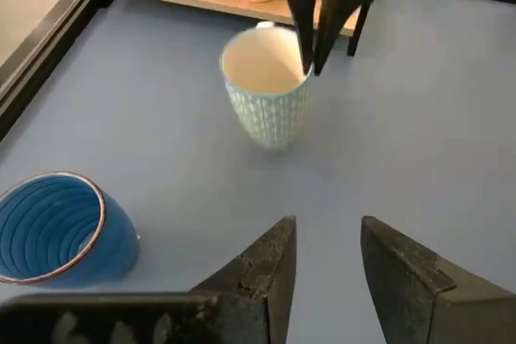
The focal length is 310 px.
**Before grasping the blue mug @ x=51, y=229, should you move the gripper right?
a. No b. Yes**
a

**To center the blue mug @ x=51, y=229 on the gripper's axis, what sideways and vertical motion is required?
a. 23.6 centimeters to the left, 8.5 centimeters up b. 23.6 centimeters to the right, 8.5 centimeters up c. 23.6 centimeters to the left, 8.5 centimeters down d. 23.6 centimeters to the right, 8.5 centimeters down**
c

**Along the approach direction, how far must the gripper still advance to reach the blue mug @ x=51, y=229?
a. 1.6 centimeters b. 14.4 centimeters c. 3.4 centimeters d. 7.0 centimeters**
b

